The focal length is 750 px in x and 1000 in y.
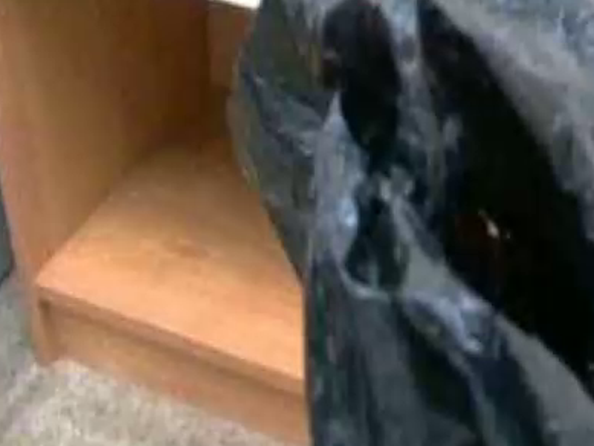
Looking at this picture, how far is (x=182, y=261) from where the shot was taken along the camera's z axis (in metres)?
0.640

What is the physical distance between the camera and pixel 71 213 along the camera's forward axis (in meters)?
0.655

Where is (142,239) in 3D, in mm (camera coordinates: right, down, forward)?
(-128, 12, 661)

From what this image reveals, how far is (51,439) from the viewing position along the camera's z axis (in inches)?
24.10

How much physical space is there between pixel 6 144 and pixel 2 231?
0.150 meters

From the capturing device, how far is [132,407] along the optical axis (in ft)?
2.083

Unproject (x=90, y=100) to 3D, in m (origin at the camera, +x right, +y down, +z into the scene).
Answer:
(-0.164, -0.072, 0.649)

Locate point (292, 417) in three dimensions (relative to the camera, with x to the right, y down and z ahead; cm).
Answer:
(-0.3, 11.8, 59.7)

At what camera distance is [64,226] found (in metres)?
0.652

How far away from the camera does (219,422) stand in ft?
2.042

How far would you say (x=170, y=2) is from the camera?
0.722m

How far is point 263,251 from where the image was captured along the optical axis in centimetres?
65.2

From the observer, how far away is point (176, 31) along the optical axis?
73.5cm
